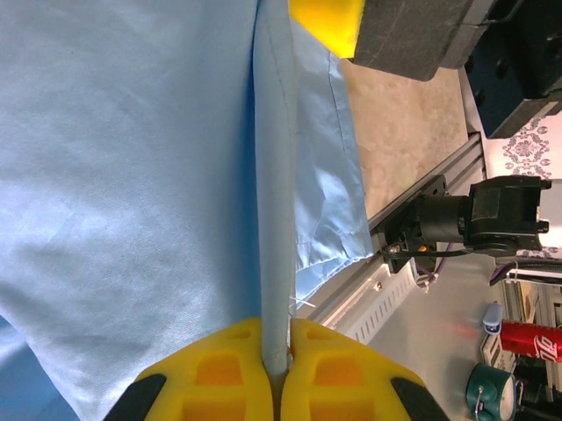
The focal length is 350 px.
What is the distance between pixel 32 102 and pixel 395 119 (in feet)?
1.326

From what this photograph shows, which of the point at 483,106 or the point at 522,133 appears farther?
the point at 522,133

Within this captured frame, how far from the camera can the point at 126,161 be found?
0.200m

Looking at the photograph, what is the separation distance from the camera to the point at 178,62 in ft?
0.740

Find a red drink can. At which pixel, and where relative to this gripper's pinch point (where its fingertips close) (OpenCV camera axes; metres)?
(531,341), offset (0.501, 0.217, 0.574)

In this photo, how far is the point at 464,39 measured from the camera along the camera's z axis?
4.44 inches

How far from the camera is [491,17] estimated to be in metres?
0.108

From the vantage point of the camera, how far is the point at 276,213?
0.278 ft

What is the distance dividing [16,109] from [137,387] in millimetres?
178

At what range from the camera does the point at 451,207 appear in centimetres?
42.5

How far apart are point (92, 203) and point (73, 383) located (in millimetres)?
100

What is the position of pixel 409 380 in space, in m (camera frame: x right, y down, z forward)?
(0.025, 0.031, 0.064)

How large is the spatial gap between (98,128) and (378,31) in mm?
158

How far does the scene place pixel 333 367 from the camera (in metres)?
0.073

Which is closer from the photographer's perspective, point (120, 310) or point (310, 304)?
point (120, 310)

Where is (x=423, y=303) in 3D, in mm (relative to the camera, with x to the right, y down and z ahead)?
(219, 134, 508)

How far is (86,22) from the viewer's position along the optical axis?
0.192 meters

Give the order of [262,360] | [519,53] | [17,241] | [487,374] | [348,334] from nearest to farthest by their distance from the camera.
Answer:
1. [262,360]
2. [519,53]
3. [17,241]
4. [348,334]
5. [487,374]
